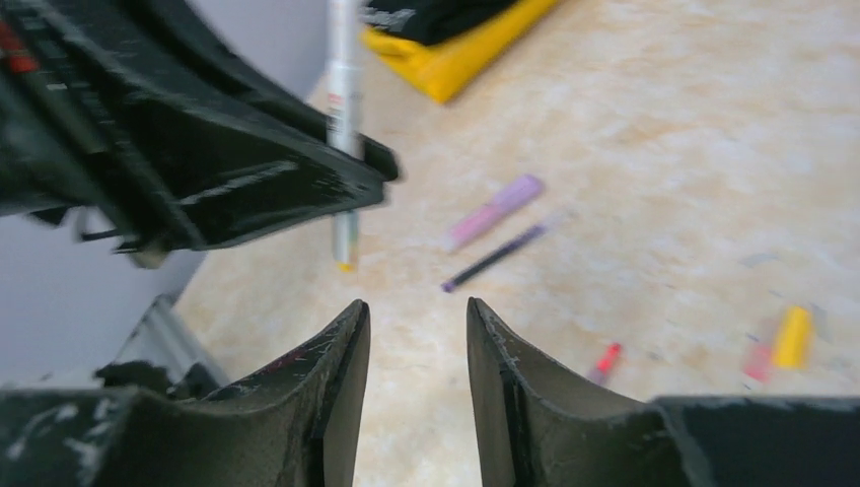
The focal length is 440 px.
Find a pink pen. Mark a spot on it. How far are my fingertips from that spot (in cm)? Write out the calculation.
Where the fingertips would meet: at (418, 307), depth ≈ 14.9 cm
Pink pen: at (523, 190), depth ≈ 43.3 cm
Forward = object depth - fingertip depth = 43.3 - 14.9 = 28.4 cm
Right of the fingertips ≈ 9.6 cm
Down from the fingertips ≈ -7.6 cm
Total distance = √(forward² + right² + down²) = √(28.4² + 9.6² + (-7.6)²) = 30.9 cm
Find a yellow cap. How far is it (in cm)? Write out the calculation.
Location: (795, 332)
Opposite edges: (786, 367), (799, 307)
Span in pixels = √((799 - 786)² + (367 - 307)²) = 61 px
Real span ≈ 4.2 cm
Distance = focal length · real span / span in pixels = 440 · 4.2 / 61 = 30.3 cm
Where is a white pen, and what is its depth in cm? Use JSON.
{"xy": [345, 71], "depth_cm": 14.7}
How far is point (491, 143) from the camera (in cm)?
49.5
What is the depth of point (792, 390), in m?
0.277
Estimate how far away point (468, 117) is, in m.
0.532
